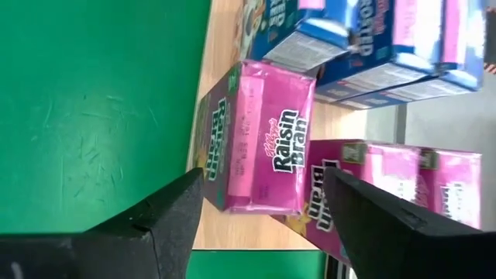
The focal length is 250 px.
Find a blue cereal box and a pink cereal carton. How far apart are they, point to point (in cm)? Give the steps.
Blue cereal box: at (297, 32), depth ≈ 13.1 cm
Pink cereal carton: at (250, 153), depth ≈ 11.7 cm
Difference across the image ≈ 6.7 cm
Depth difference = 13.1 − 11.7 = 1.4 cm
Straight-line distance = √(difference across the image² + depth difference²) = √(6.7² + 1.4²) = 6.8 cm
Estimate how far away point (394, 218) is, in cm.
6.4
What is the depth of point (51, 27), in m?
0.229
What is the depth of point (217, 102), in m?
0.151
